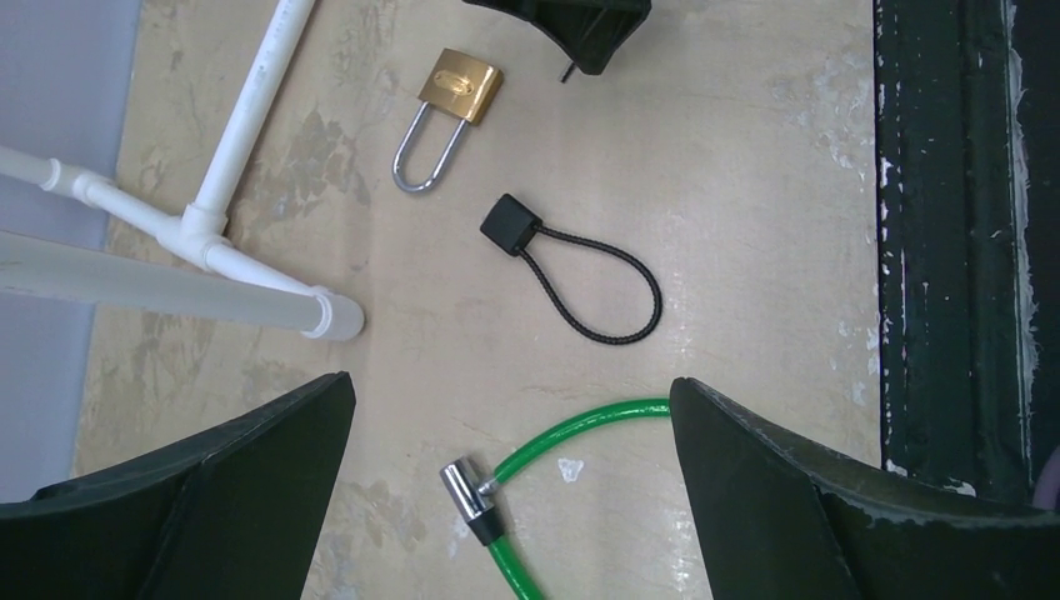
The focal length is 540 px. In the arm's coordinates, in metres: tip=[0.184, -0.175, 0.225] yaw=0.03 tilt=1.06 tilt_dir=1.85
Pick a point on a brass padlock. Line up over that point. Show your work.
Brass padlock: pixel (461, 86)
Where the gripper would land: (654, 395)
Offset right in the image ≈ -0.134 m
Offset up in the image ≈ 0.229 m
Image right, in the arm's axes = (cos(yaw), sin(yaw)) = (cos(0.03), sin(0.03)) = (1.000, 0.030)
Image up, in the arm's axes = (-sin(yaw), cos(yaw)) = (-0.030, 1.000)
Move = offset right * image right + offset up * image up = -0.134 * (1.000, 0.030) + 0.229 * (-0.030, 1.000) = (-0.141, 0.225) m
Target = tip + move = (0.184, -0.175) + (-0.141, 0.225) = (0.043, 0.050) m
Length of the move = sqrt((-0.141)^2 + 0.225^2) = 0.266 m
Lined up before the move (within 0.02 m)? 0.266 >= 0.02, so no
